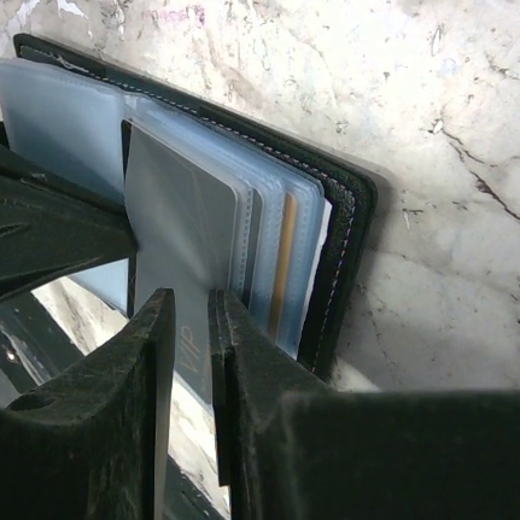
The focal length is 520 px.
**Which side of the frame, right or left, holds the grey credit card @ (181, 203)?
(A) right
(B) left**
(B)

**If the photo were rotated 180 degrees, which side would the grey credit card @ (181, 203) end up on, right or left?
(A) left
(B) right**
(B)

